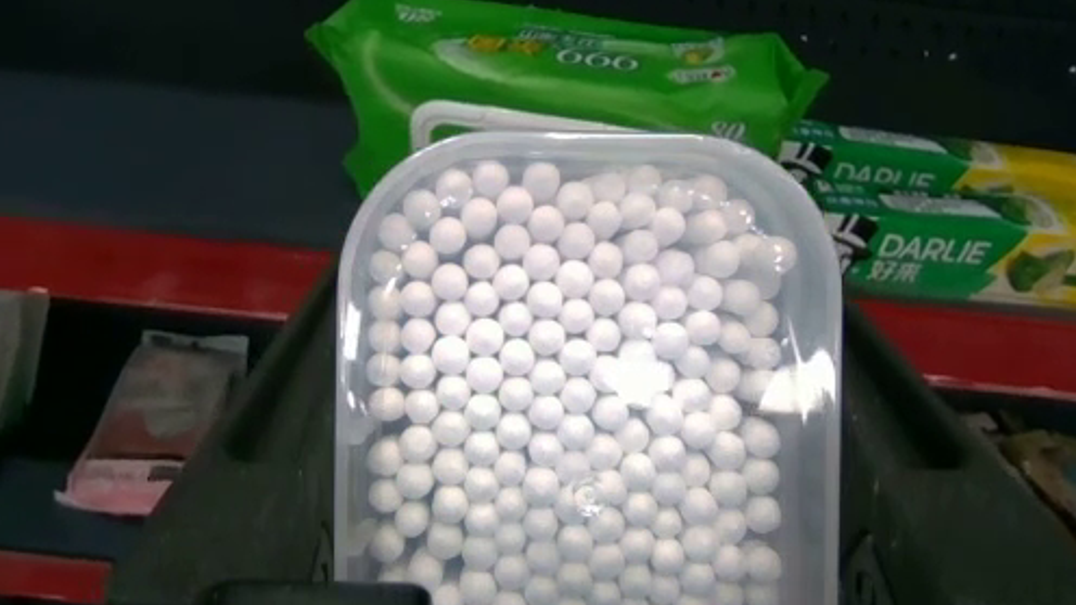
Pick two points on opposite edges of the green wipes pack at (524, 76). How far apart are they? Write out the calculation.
Real size ≈ 19.6 cm
Edges: (347, 93), (787, 51)
Size in pixels = √((787 - 347)² + (93 - 51)²) = 442 px
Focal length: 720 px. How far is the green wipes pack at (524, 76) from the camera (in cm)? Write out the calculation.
Depth = focal length · real size / size in pixels = 720 · 19.6 / 442 = 31.9 cm
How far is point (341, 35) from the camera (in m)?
0.30
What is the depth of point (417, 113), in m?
0.30
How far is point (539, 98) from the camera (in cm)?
29.6
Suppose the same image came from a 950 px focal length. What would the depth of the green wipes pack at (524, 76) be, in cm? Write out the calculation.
Depth = focal length · real size / size in pixels = 950 · 19.6 / 442 = 42.1 cm
